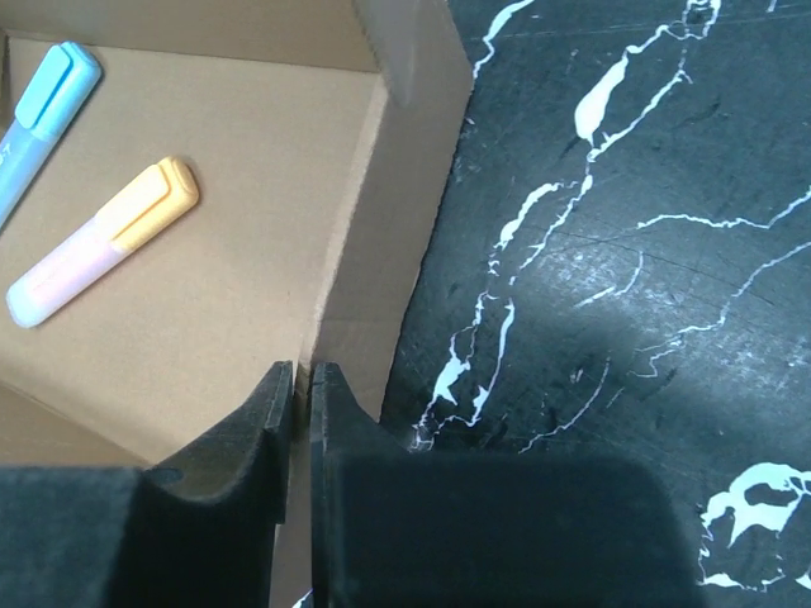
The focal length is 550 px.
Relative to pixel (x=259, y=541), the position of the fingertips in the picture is higher.
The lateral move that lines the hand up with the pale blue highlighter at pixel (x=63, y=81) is 11 centimeters to the left.
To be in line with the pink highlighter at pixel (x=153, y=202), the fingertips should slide 6 centimeters to the left.
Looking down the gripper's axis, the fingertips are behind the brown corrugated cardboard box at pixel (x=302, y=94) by 12 centimeters.
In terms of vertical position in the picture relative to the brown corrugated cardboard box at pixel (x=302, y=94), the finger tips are further down.
